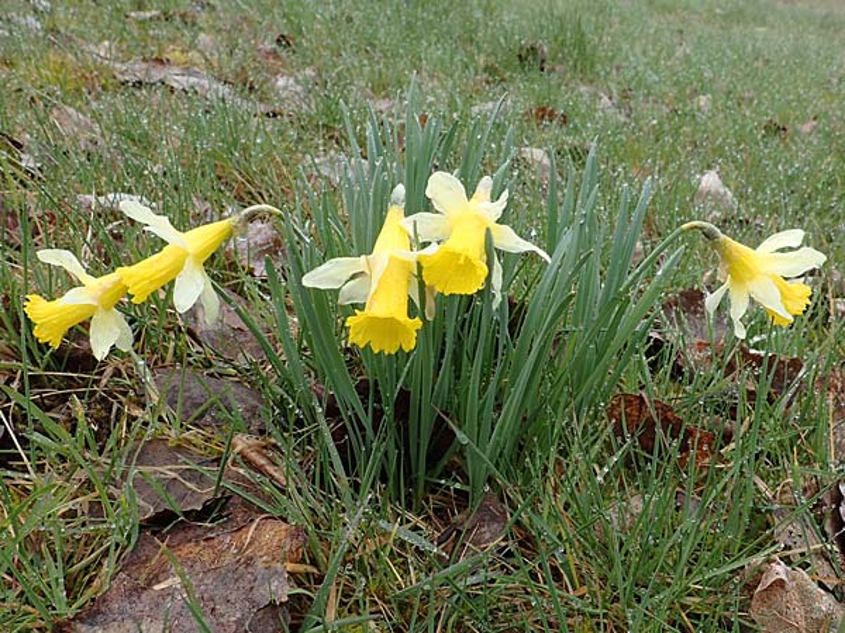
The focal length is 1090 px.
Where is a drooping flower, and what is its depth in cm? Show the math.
Pixel: (378, 286)
Edges: (376, 350), (396, 187)
Size in the image = √((396 - 376)² + (350 - 187)²) = 164 px
Real size ≈ 5.7 cm
Distance = focal length × real size / size in the image = 1090 × 5.7 / 164 = 37.9 cm
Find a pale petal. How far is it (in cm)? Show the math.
Pixel: (154, 222)
Edges: (123, 201), (188, 248)
Size in the image = √((188 - 123)² + (248 - 201)²) = 80 px
Real size ≈ 2.9 cm
Distance = focal length × real size / size in the image = 1090 × 2.9 / 80 = 39.5 cm
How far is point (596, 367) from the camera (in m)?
0.460
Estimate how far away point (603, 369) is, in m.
0.457
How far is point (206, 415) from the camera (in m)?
0.486
